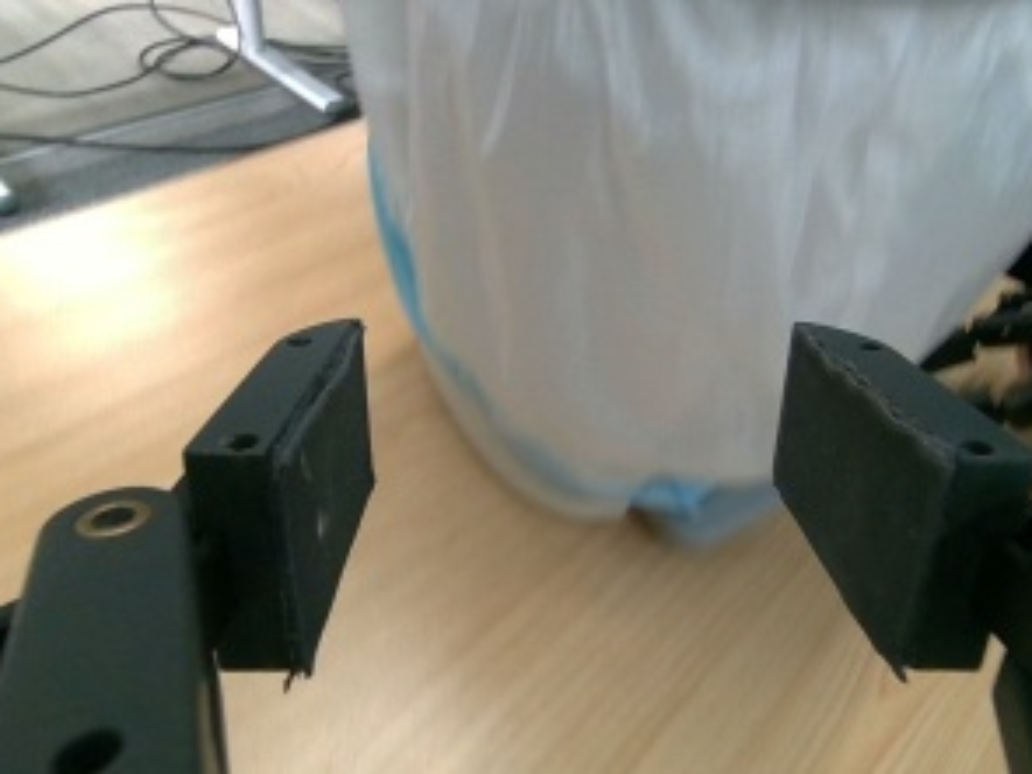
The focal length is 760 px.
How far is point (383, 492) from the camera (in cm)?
34.6
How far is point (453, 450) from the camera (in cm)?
36.8
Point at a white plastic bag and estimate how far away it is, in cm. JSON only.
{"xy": [694, 215], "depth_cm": 19.7}
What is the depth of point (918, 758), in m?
0.292
